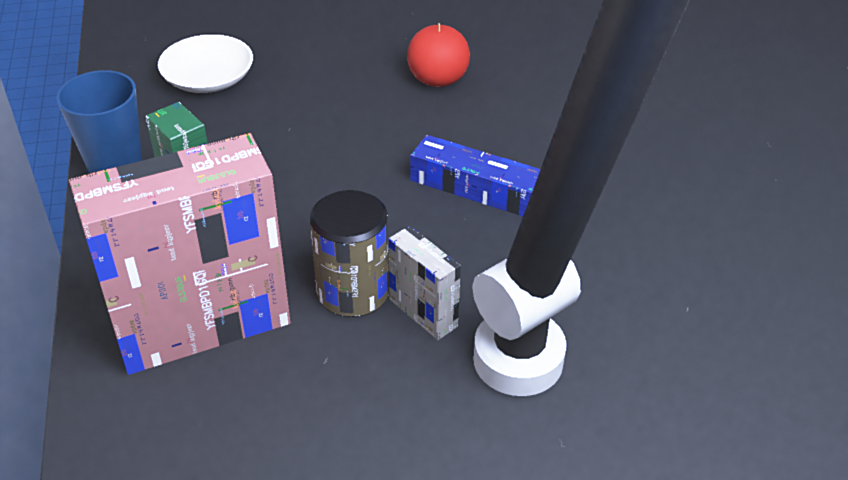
Find the true width of the box near x=186, y=249. Answer in a sentence.
The box near x=186, y=249 measures 16 centimeters across.

Could you tell me the width of the can near x=350, y=252? Answer in a sentence.
The physical width of the can near x=350, y=252 comes out to 7 centimeters.

Estimate the camera's range to the can near x=350, y=252. Answer in a sentence.
The can near x=350, y=252 is at a depth of 95 centimeters.

Estimate the physical length of the can near x=350, y=252 from the picture. Answer in a sentence.
The physical length of the can near x=350, y=252 comes to roughly 13 centimeters.

Can you tell me whether the cup near x=104, y=129 or the bowl near x=205, y=63 is closer to the camera? Answer in a sentence.
In the depth comparison of the cup near x=104, y=129 and the bowl near x=205, y=63, the closer one is the cup.

